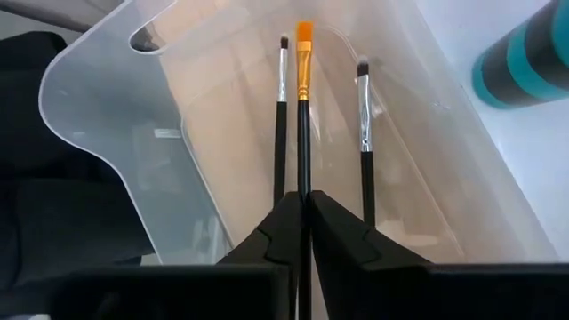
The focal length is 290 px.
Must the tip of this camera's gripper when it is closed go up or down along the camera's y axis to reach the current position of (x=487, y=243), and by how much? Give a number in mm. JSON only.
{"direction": "down", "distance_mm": 25}

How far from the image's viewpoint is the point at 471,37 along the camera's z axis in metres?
0.14

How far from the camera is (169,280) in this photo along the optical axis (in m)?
0.04

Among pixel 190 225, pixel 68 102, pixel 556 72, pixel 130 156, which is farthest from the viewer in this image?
pixel 190 225

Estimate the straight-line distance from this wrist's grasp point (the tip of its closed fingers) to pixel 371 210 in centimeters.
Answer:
6.5

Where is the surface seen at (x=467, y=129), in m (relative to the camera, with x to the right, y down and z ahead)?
(0.095, -0.016, 0.147)

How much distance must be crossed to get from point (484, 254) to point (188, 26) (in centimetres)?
21.8

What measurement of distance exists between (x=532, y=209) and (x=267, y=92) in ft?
0.50

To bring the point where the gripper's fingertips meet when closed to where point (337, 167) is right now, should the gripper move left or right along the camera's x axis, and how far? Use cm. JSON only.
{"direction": "right", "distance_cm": 2.1}

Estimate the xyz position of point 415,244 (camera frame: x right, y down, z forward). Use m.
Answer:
(0.073, 0.046, 0.158)

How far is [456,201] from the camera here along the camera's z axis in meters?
0.15

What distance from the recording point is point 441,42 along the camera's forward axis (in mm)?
149

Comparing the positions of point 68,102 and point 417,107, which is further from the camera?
point 417,107

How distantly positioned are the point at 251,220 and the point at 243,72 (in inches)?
3.65

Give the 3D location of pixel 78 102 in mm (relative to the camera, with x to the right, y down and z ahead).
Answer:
(-89, -25, 125)

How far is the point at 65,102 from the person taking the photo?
12.0 cm

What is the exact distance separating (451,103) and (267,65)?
104 mm

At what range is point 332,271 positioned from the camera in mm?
75

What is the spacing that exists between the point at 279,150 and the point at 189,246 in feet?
0.24

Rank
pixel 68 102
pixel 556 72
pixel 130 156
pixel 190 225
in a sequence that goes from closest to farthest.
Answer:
1. pixel 556 72
2. pixel 68 102
3. pixel 130 156
4. pixel 190 225

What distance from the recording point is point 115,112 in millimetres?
143

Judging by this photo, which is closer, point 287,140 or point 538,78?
point 538,78

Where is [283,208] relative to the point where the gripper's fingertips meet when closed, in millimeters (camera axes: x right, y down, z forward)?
(-10, -4, -20)

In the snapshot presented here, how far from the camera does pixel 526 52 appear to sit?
9.7 cm

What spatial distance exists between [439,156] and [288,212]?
10.6cm

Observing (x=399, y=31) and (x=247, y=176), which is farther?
(x=247, y=176)

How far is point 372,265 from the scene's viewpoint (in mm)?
57
